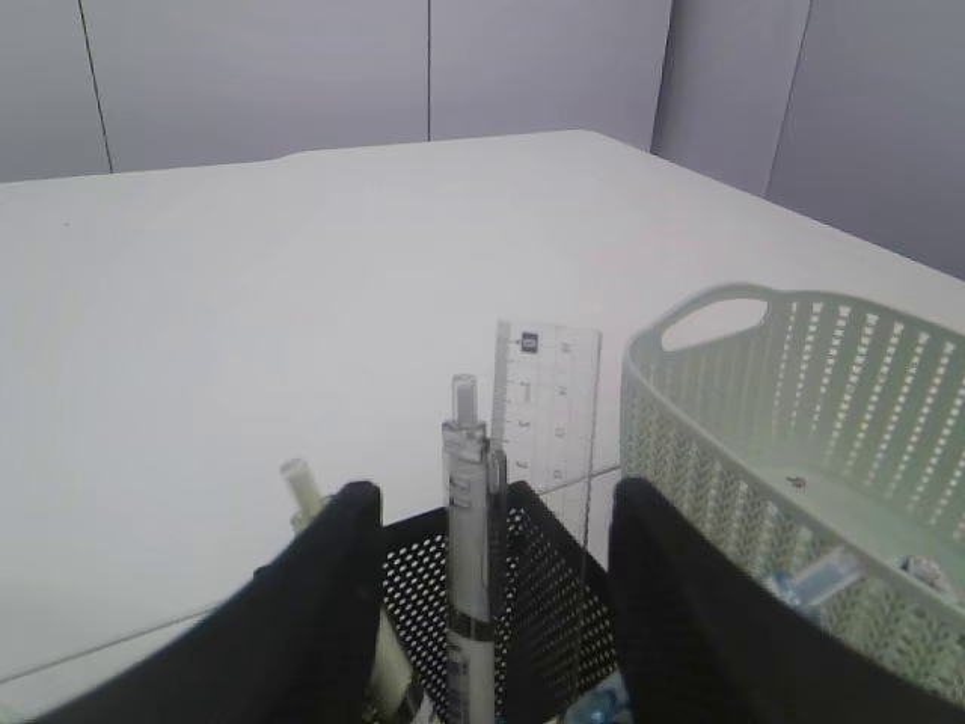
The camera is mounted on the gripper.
How far should I advance the hand so its fingertips are level with the translucent pen? Answer in centimeters. 5 cm
